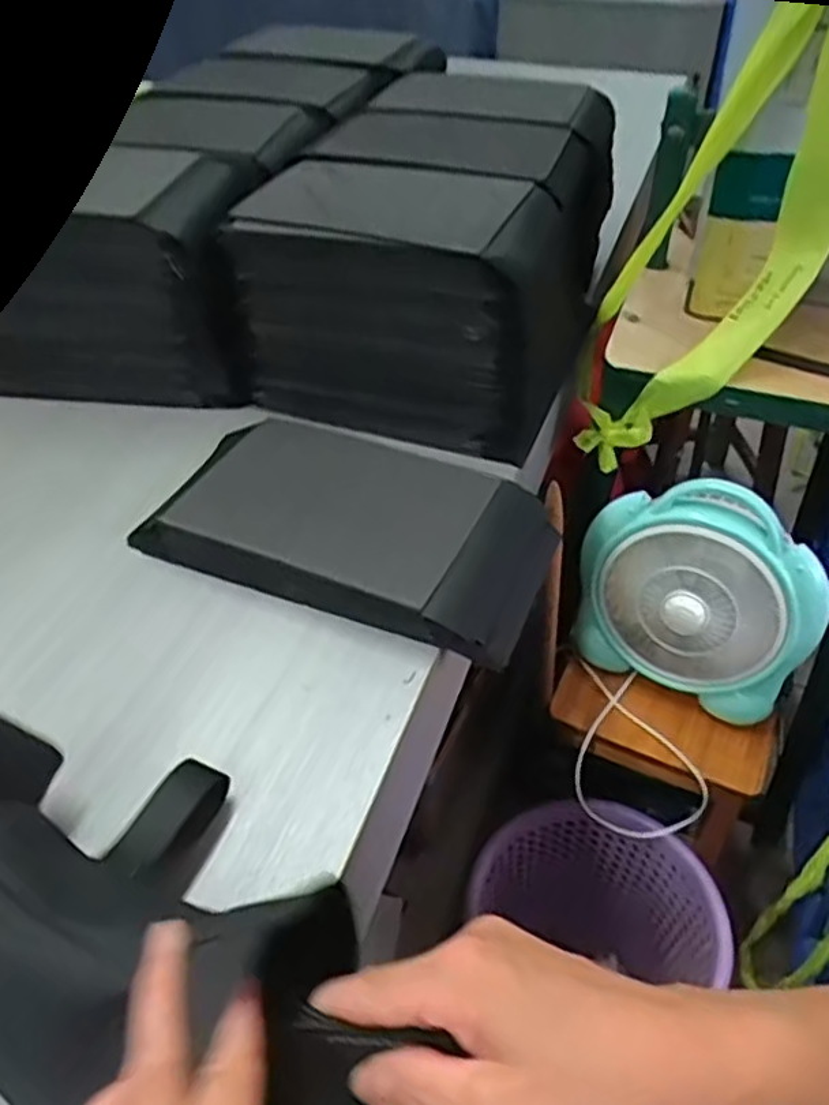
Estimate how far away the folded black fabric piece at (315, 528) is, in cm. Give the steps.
Opposite edges: (193, 474), (539, 588)
Real span ~ 28.1 cm
Span in pixels = sqrt((539 - 193)**2 + (588 - 474)**2) = 364 px
Focal length ~ 820 px
Depth = focal length * real span / span in pixels = 820 * 28.1 / 364 = 63.3 cm
